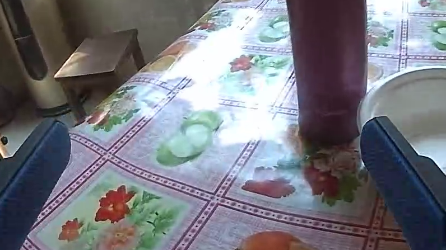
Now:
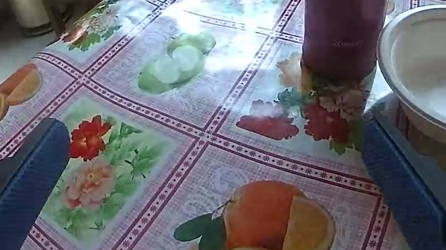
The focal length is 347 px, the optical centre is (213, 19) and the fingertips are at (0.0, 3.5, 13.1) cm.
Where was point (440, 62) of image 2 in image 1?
[421, 118]
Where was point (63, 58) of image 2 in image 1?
[89, 138]
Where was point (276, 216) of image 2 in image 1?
out of view
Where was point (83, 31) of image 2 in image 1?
[105, 114]
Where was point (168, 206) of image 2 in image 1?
out of view
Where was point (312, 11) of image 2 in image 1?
[302, 87]
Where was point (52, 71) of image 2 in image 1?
[80, 149]
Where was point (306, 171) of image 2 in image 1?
[302, 222]
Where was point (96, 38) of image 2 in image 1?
[117, 120]
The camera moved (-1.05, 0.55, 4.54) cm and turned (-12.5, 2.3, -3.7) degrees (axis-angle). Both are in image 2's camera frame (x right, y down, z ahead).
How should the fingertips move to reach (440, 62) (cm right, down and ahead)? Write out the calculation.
Same point in image 1: (421, 118)
Lens distortion: too large to triangulate
Estimated depth ≈ 22.3 cm
Right of the camera ≈ 17.4 cm
Down from the camera ≈ 3.4 cm
From the fingertips = (right, down, depth) - fingertips = (17.4, 3.4, 22.3) - (0.0, 3.5, 13.1) = (17.4, -0.1, 9.2) cm
If I closed now, would that point be between the fingertips? no
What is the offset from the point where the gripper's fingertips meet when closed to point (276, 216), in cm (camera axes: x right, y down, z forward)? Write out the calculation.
Same point in image 1: out of view, so can't triangulate
Estimated depth ≈ 16.5 cm
Right of the camera ≈ 3.4 cm
Down from the camera ≈ 10.8 cm
From the fingertips = (right, down, depth) - fingertips = (3.4, 10.8, 16.5) - (0.0, 3.5, 13.1) = (3.4, 7.3, 3.4) cm
If I closed now, would that point be between the fingertips? no
